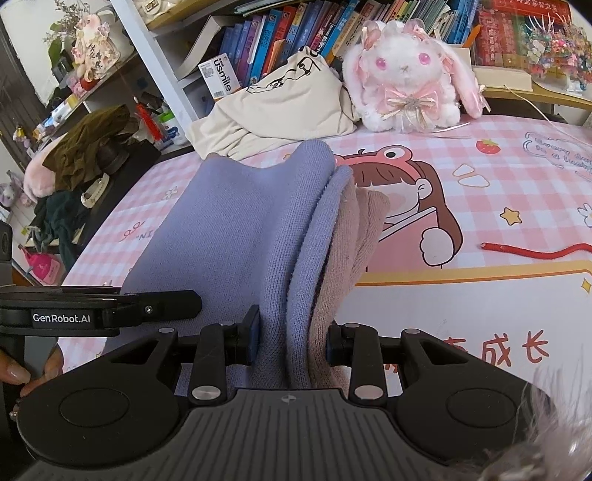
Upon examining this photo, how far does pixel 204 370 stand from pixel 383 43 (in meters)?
0.407

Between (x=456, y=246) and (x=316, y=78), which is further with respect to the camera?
(x=316, y=78)

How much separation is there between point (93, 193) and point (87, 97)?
15.05 inches

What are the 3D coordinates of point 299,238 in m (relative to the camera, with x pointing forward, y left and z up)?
(0.127, -0.006, 0.004)

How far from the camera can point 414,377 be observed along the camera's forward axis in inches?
2.54

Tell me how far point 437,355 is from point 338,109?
42.4 centimetres

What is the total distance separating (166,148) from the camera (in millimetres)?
729

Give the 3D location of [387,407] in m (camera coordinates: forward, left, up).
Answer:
(0.053, -0.023, -0.037)

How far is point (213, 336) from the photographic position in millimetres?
86

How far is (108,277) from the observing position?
0.389m

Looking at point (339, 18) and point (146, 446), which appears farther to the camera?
point (339, 18)

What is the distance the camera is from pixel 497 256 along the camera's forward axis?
19.4cm

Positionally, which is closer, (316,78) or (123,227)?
(316,78)

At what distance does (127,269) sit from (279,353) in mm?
362

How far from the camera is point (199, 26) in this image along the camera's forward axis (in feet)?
1.769

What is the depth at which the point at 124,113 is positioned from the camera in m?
0.616

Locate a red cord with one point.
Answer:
(536, 254)

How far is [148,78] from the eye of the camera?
2.552 feet
